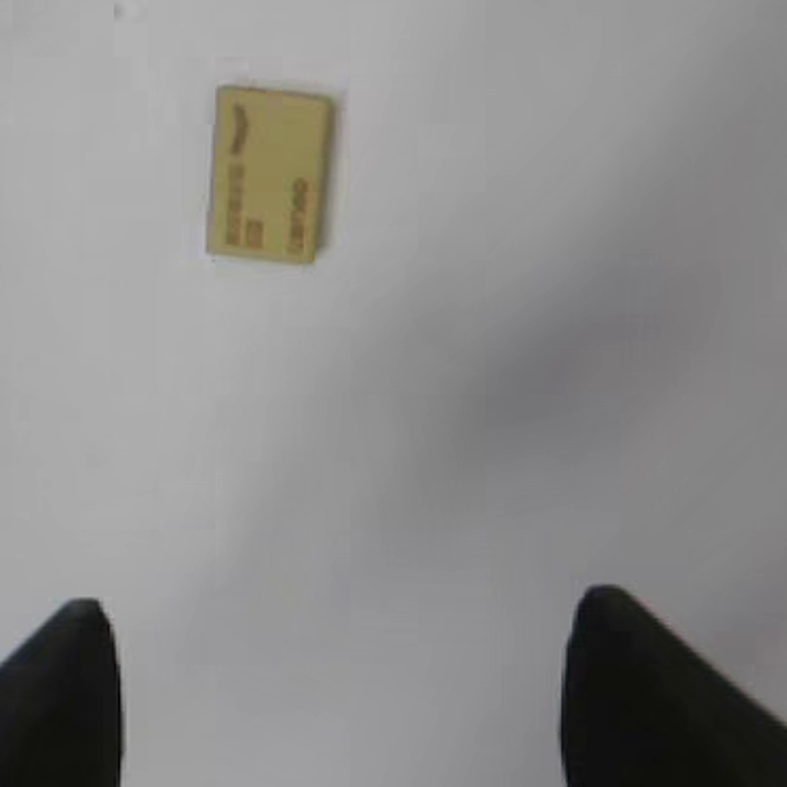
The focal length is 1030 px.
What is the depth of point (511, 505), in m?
0.23
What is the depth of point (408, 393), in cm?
22.5
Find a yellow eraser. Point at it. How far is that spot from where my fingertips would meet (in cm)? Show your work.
Where the fingertips would meet: at (344, 674), depth ≈ 12.1 cm
Yellow eraser: at (273, 136), depth ≈ 19.6 cm
Ahead = object depth − fingertip depth = 19.6 − 12.1 = 7.5 cm
Right of the fingertips ≈ -1.4 cm
Down from the fingertips ≈ -8.6 cm
Distance = √(ahead² + right² + down²) = √(7.5² + (-1.4)² + (-8.6)²) = 11.5 cm
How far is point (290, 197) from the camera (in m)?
0.20
